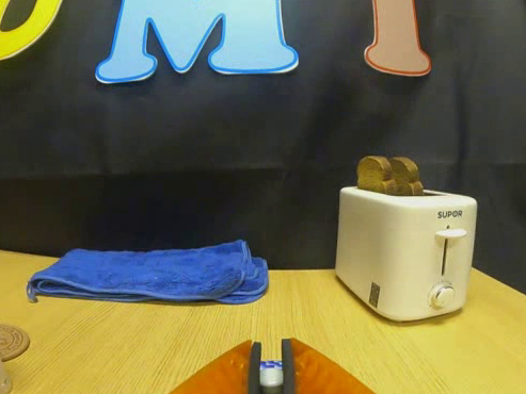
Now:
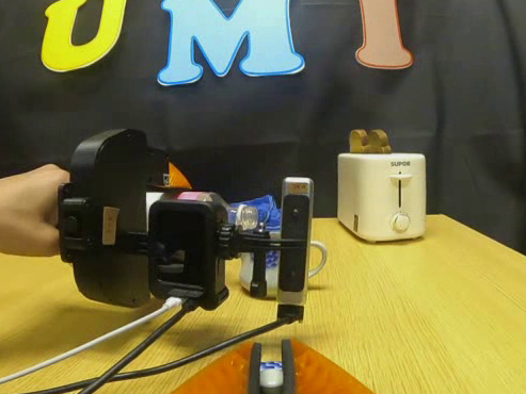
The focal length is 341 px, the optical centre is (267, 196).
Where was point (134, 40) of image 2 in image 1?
[75, 25]
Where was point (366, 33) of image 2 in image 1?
[377, 27]
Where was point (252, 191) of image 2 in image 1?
[217, 235]
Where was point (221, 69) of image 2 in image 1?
[182, 63]
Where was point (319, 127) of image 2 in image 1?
[313, 147]
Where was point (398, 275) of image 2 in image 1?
out of view
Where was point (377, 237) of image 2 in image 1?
[405, 317]
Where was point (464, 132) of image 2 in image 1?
[489, 160]
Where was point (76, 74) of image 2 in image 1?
[0, 66]
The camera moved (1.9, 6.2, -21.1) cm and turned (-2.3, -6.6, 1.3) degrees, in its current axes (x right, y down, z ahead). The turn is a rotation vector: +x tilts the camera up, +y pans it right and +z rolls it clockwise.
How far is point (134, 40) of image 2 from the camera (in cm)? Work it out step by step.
Same point in image 1: (75, 25)
Lens distortion: too large to triangulate
Depth by eye ~ 71.3 cm
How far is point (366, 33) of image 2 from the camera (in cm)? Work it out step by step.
Same point in image 1: (377, 27)
Lens distortion: too large to triangulate
Depth by eye ~ 70.9 cm
